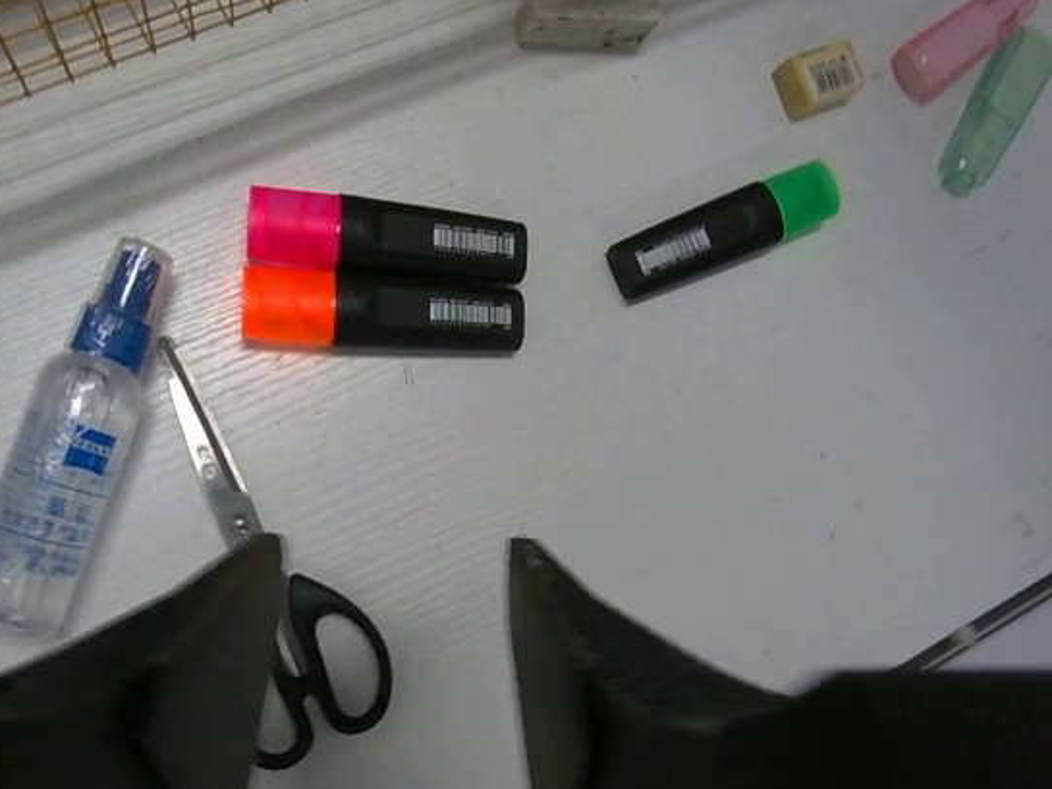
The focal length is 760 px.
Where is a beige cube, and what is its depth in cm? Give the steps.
Pixel: (817, 78)
Edge pixels: (777, 95), (860, 63)
Apparent size = √((860 − 777)² + (95 − 63)²) = 89 px
Actual size ≈ 3.7 cm
Depth = focal length × actual size ÷ apparent size = 760 × 3.7 ÷ 89 = 31.6 cm
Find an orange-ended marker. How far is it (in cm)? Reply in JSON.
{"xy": [383, 311], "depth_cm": 27.2}
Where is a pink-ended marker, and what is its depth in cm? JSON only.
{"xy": [385, 230], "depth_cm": 27.3}
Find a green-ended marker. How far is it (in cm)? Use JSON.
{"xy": [720, 234], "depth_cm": 30.6}
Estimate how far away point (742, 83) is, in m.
0.327
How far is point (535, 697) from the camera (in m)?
0.104
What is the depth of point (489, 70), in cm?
30.1
